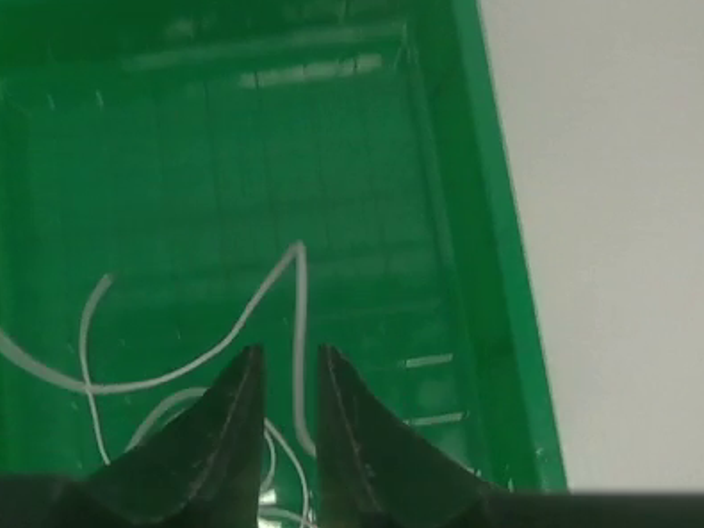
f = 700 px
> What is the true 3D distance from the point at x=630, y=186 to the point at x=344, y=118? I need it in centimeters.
Looks like 14.4 cm.
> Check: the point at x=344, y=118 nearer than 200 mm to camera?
No.
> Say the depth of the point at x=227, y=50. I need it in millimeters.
Its depth is about 348 mm.
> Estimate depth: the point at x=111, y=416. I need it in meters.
The camera is 0.310 m from the point at x=111, y=416.
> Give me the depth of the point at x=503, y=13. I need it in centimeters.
37.1 cm.
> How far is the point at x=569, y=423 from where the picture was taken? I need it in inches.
13.0 in or so.
